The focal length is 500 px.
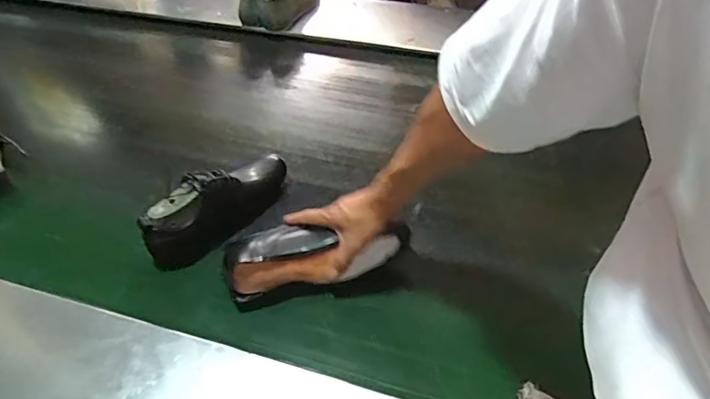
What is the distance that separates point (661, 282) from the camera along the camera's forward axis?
31.8 centimetres

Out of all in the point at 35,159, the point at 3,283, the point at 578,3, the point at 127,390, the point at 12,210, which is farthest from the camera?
the point at 35,159

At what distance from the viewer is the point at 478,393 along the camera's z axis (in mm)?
596

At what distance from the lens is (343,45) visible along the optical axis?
1195 millimetres

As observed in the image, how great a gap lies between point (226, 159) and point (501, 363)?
0.601 meters

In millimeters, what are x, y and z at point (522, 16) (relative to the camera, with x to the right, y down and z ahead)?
(113, -123, 335)

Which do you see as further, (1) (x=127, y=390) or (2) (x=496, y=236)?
(2) (x=496, y=236)

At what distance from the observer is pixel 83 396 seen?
1.943 ft

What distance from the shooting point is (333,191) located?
0.870 metres

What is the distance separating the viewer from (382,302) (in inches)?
28.48

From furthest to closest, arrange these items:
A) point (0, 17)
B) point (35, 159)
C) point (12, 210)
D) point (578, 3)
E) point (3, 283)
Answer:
point (0, 17) → point (35, 159) → point (12, 210) → point (3, 283) → point (578, 3)

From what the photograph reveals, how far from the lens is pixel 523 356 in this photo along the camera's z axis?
2.115 ft

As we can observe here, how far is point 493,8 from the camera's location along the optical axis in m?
0.382

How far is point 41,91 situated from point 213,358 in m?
0.895

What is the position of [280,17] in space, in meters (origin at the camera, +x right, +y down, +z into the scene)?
(-0.182, -0.443, 1.215)

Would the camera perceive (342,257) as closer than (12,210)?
Yes

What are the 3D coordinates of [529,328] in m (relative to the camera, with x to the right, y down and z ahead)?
(0.239, 0.177, 0.681)

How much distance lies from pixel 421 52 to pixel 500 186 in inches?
18.85

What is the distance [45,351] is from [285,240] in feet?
1.086

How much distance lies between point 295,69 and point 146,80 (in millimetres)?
397

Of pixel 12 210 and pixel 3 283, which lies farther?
pixel 12 210

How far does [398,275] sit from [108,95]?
88.2 centimetres

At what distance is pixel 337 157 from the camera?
921mm
